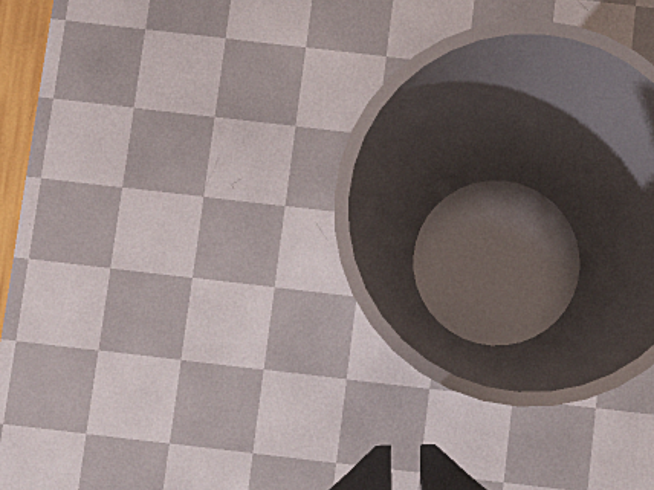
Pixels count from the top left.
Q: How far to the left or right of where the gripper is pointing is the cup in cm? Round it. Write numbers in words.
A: Right: four centimetres.
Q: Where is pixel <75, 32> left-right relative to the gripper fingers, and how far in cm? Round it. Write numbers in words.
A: Left: ten centimetres.
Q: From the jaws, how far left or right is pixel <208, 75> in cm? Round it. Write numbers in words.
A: Left: six centimetres.
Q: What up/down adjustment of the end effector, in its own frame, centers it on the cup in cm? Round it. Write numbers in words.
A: Up: four centimetres.
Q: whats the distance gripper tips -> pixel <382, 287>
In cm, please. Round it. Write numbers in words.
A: Four centimetres.
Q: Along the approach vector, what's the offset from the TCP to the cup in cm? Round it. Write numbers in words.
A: Nine centimetres.
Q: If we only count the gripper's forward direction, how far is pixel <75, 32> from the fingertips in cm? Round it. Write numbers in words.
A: Twelve centimetres.
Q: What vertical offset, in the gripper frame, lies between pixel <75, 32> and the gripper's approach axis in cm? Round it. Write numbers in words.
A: Up: nine centimetres.
